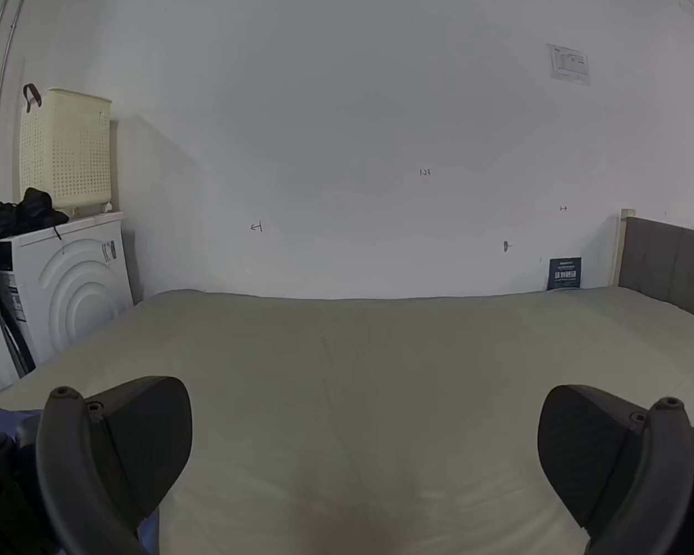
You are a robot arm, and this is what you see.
Operator: The point at (188, 135) or the point at (370, 329), which one's closer?
(A) the point at (370, 329)
(B) the point at (188, 135)
Robot: A
Operator: At what distance from the camera does the point at (128, 355) appear?
(A) 359 millimeters
(B) 709 millimeters
Robot: B
Operator: Camera-to-point at (398, 388) range?
(A) 312 millimeters
(B) 154 millimeters
(C) 1278 millimeters
(D) 632 millimeters
Robot: D
Operator: Quick one: depth of the point at (463, 198)?
(A) 551 millimeters
(B) 1084 millimeters
(C) 280 millimeters
(D) 2134 millimeters
Robot: B
